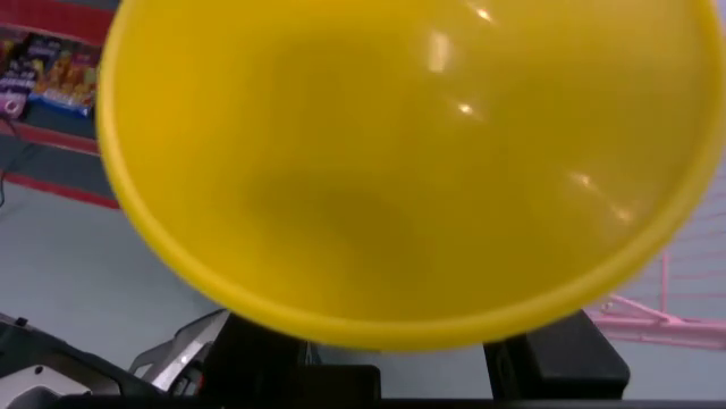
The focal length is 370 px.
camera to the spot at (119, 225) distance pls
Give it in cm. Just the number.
127.6
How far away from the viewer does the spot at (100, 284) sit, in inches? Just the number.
48.4
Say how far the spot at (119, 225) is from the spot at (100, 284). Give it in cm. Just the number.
19.9
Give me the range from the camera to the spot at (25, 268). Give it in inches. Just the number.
49.9
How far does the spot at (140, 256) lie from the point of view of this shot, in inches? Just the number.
48.9
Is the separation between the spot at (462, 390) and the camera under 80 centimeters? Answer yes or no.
no
